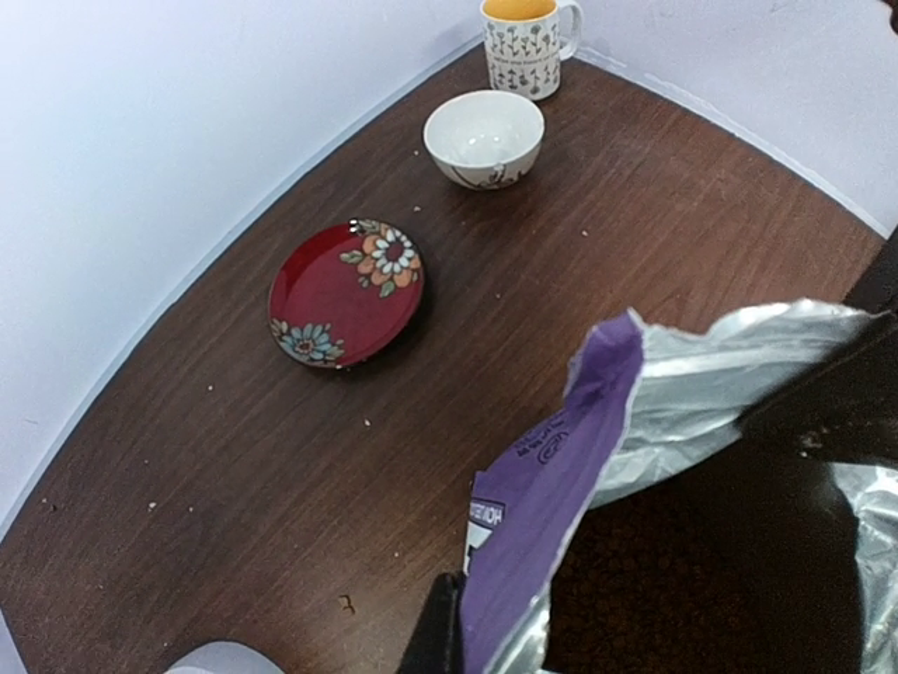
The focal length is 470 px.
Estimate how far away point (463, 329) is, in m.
0.415
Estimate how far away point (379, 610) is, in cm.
33.2
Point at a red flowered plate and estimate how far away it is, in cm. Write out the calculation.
Location: (347, 291)
Opposite edges: (286, 352), (404, 234)
Span in the image = √((404 - 286)² + (352 - 234)²) = 167 px
Physical span ≈ 15.8 cm
Depth = focal length × physical span / span in the image = 470 × 15.8 / 167 = 44.5 cm
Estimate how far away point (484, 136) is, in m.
0.466
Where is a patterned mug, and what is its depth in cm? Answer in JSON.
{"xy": [525, 49], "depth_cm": 44.1}
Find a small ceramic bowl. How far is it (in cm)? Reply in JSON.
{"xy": [484, 134], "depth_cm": 46.6}
